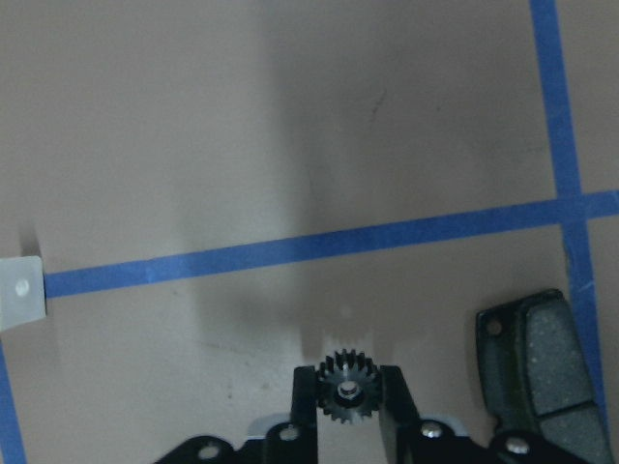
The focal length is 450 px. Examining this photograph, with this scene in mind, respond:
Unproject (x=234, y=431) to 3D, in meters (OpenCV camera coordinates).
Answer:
(-0.037, 0.088, 0.200)

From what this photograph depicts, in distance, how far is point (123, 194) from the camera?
189 mm

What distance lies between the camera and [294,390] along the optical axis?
13.8cm

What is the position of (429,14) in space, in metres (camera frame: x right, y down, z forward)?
(0.044, -0.086, 0.177)

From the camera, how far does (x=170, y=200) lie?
0.617 feet

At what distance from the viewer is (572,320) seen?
0.588ft

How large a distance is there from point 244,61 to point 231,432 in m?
0.16

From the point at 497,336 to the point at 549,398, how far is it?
30 mm

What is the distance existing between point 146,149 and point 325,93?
0.253 feet

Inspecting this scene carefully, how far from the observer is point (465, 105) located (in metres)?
0.18

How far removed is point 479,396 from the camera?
0.20 m

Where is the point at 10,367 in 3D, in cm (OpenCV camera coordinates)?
(-13.4, 5.9, 19.7)

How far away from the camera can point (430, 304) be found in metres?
0.19

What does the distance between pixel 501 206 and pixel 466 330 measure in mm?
54

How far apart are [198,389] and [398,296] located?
0.315 ft

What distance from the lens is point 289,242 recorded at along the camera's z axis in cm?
19.1

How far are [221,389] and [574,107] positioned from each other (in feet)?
0.62

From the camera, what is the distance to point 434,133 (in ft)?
0.61
